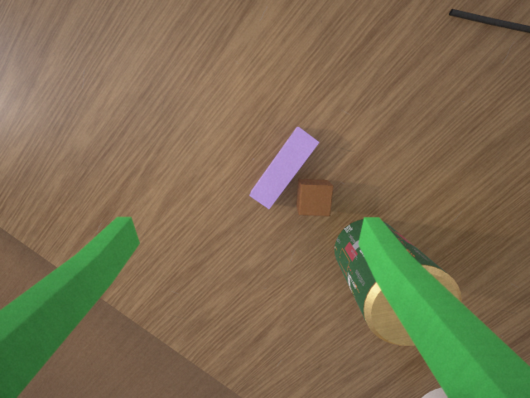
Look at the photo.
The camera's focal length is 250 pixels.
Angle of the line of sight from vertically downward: 16°
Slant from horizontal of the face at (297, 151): 0°
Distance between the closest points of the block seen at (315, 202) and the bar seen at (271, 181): 1 cm
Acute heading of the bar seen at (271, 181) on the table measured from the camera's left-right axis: 55°
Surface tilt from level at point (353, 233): 90°
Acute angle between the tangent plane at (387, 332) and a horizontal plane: 0°
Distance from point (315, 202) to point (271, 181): 5 cm
